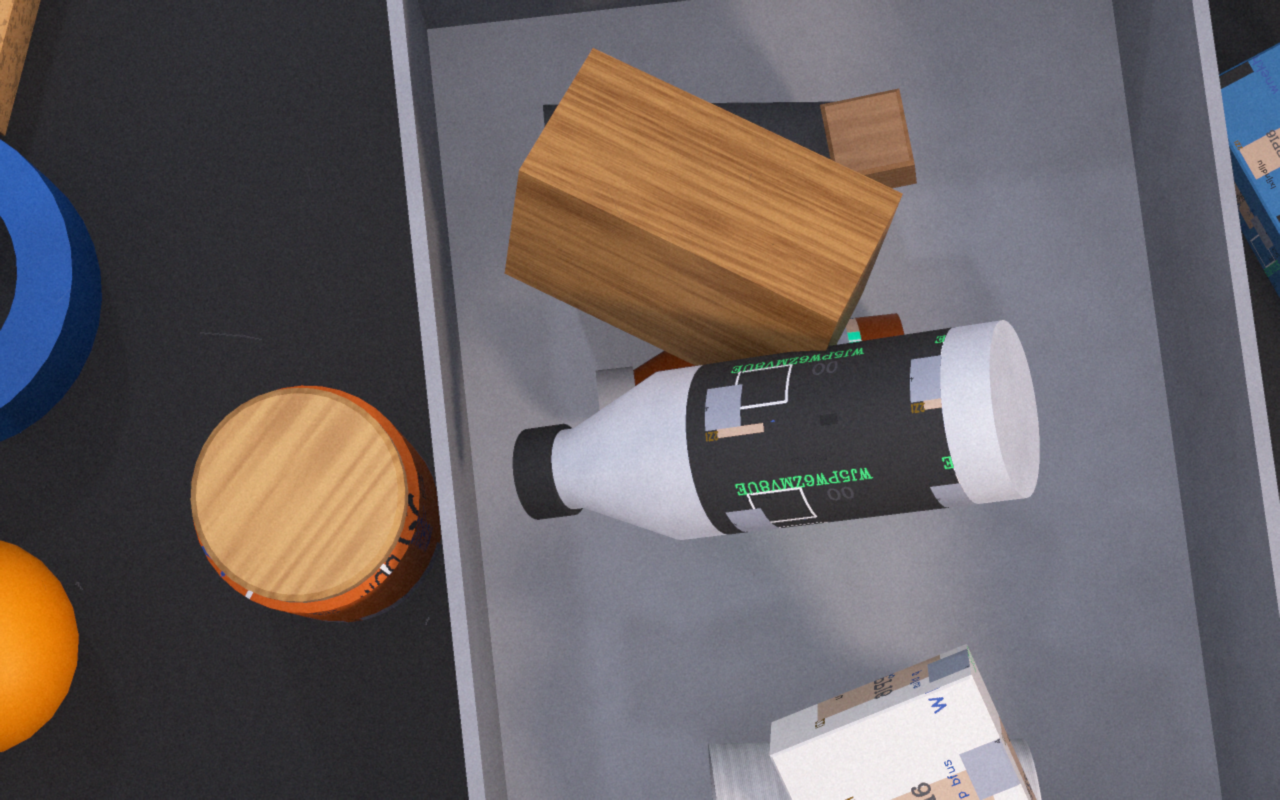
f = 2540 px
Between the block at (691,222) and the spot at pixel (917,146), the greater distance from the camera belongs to the spot at pixel (917,146).
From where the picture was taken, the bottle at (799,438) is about 76.7 cm away.
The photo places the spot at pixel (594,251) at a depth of 79.6 cm.
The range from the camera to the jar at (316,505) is 78.8 cm.
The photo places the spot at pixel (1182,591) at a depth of 90.5 cm.
